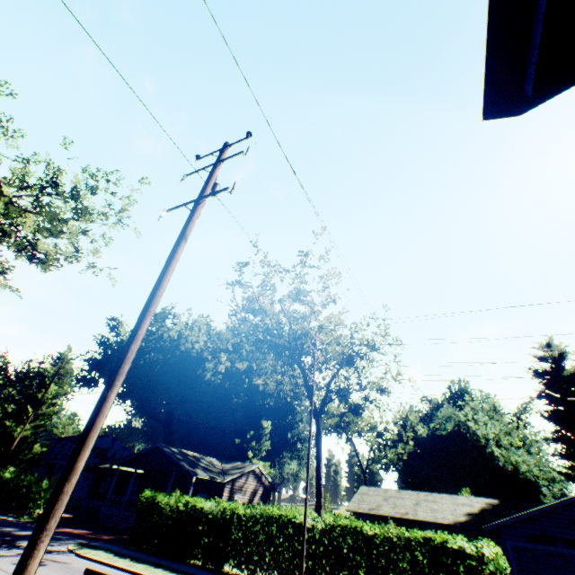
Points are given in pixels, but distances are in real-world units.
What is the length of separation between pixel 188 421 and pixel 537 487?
188 ft

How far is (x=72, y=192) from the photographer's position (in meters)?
17.7

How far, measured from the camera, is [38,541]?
11.1 ft

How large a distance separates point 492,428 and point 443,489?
24.0 meters

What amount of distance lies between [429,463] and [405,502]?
29.7 m

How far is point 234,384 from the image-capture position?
53.5 m

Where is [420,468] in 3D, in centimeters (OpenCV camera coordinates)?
(2296, 3137, 4981)

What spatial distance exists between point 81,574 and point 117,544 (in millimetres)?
8564

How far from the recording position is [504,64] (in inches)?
36.8

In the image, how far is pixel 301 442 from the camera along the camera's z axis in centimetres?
6153

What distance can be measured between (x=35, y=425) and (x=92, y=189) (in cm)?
3848

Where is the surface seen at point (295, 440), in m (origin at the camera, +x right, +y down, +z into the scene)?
(1.63, 32.62, 61.22)

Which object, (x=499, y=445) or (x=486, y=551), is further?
(x=499, y=445)

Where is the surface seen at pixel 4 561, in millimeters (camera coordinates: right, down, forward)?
(-11908, 11531, 12078)

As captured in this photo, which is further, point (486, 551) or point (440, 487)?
point (440, 487)

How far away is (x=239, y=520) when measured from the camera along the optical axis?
624 inches

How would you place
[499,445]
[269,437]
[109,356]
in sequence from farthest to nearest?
[269,437] > [109,356] > [499,445]

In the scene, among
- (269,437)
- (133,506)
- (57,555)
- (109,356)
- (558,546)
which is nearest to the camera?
(57,555)

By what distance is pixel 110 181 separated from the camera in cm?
2052

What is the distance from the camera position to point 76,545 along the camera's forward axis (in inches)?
633

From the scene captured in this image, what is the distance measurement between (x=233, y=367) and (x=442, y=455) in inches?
1560

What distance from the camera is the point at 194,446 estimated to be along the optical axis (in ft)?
192

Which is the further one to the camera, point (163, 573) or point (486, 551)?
point (163, 573)
